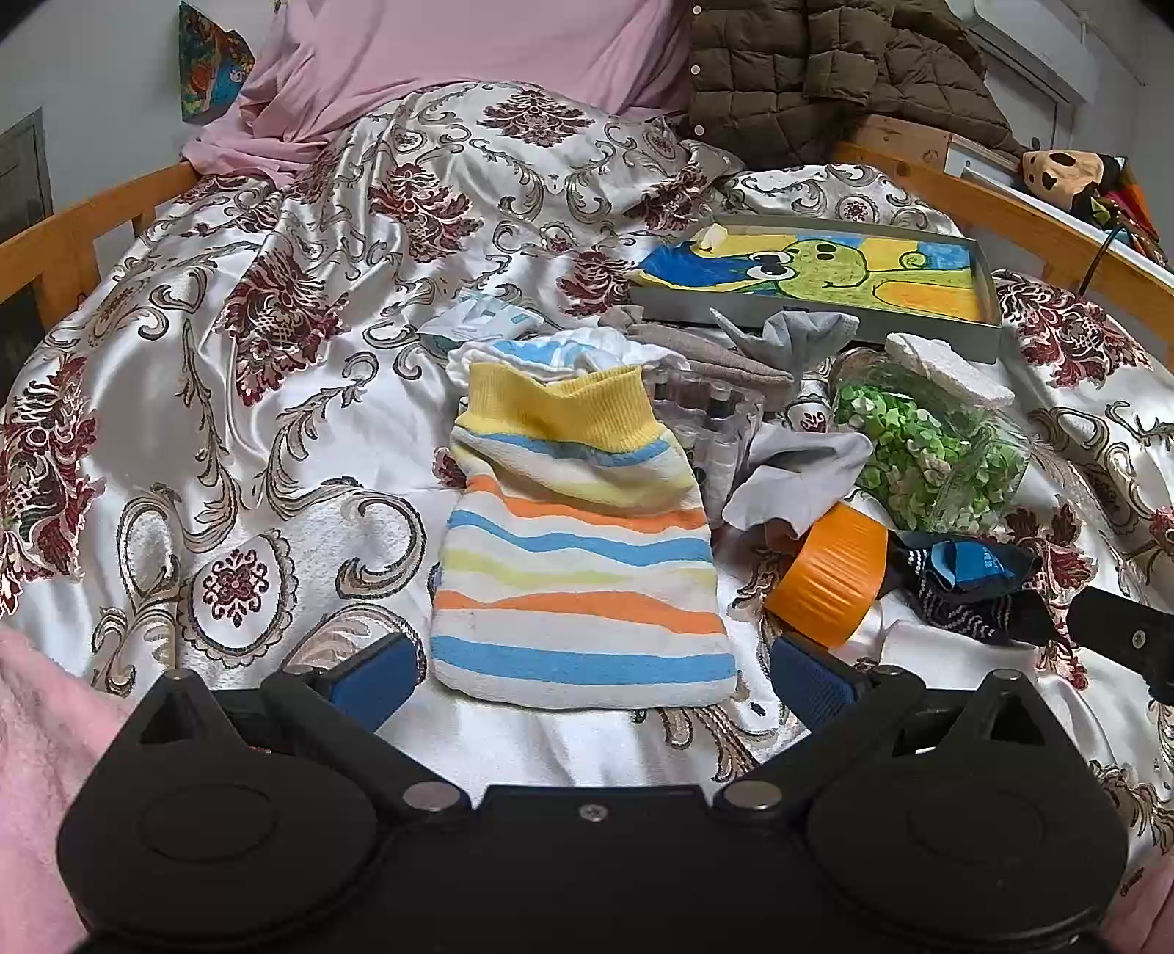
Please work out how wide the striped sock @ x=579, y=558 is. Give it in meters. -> approx. 0.121 m
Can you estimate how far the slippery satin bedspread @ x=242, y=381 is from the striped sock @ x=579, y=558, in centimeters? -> approx. 28.5 cm
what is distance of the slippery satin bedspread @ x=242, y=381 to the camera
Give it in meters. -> approx. 0.328 m
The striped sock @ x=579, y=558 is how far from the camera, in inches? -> approx. 9.4 in
